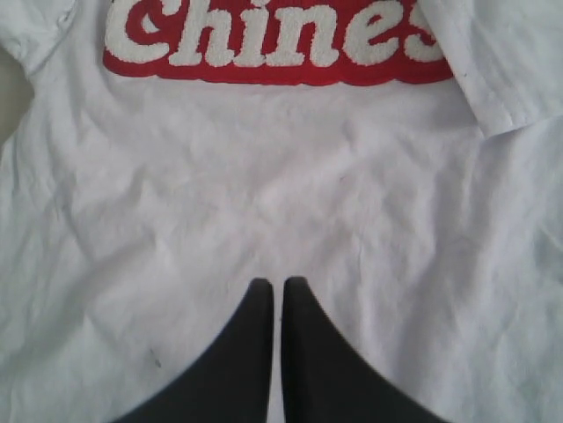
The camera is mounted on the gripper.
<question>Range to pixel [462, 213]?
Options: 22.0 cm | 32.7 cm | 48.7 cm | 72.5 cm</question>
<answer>22.0 cm</answer>
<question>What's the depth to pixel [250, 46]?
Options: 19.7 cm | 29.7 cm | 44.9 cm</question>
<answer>29.7 cm</answer>
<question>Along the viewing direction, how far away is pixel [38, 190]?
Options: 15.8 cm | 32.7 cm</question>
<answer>32.7 cm</answer>
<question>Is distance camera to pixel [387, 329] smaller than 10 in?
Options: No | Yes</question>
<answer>Yes</answer>
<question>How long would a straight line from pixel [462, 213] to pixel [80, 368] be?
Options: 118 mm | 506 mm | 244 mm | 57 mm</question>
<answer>244 mm</answer>
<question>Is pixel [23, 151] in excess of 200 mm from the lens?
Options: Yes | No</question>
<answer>Yes</answer>
